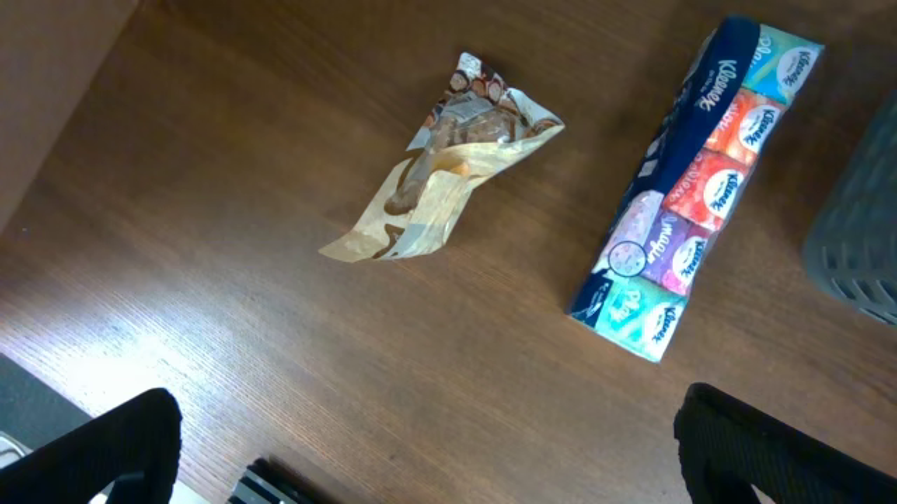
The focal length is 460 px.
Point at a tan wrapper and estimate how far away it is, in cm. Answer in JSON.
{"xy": [487, 126], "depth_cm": 35.4}
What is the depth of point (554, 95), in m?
0.413
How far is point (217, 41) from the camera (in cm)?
45.5
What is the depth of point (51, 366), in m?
0.450
